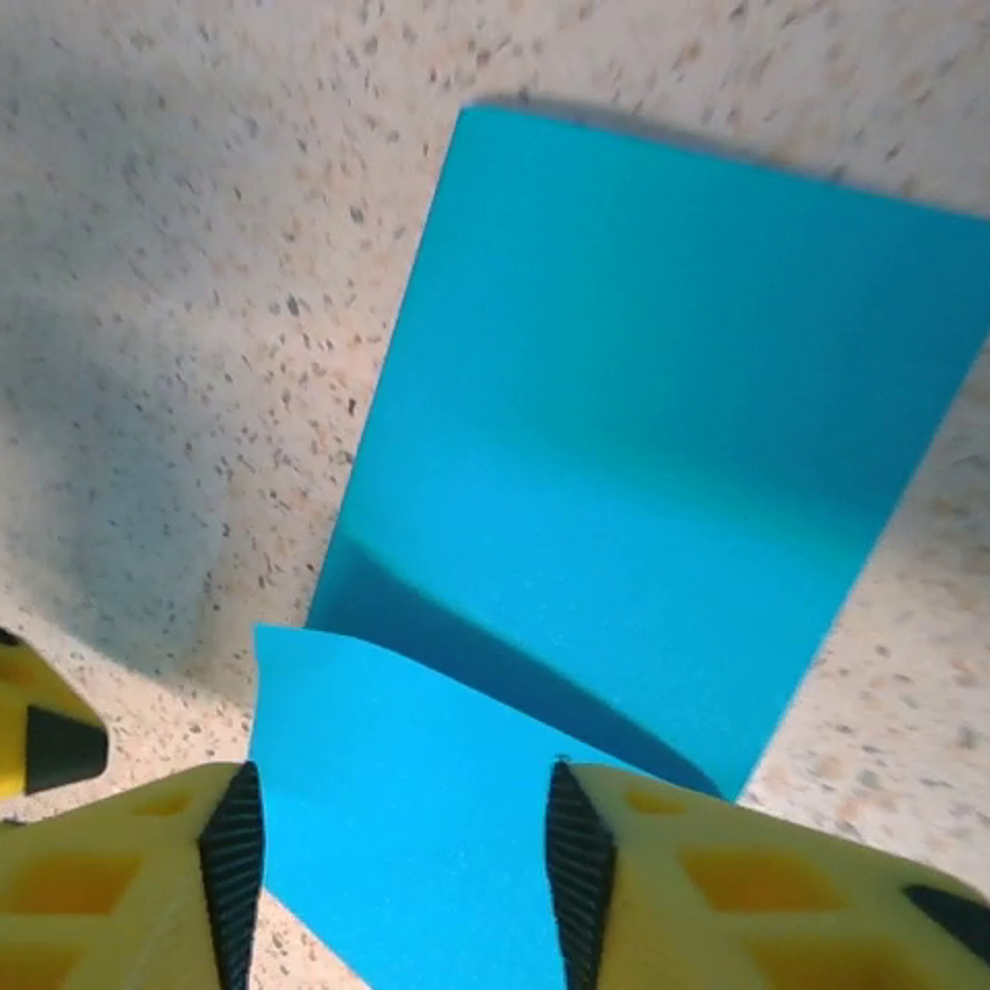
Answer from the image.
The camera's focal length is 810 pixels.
Q: gripper aperture needed for the paper seen at 671,376? Answer in cm. Return JSON.
A: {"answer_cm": 9.9}
Q: distance camera the paper seen at 671,376
Answer in cm. Return JSON.
A: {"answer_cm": 14.2}
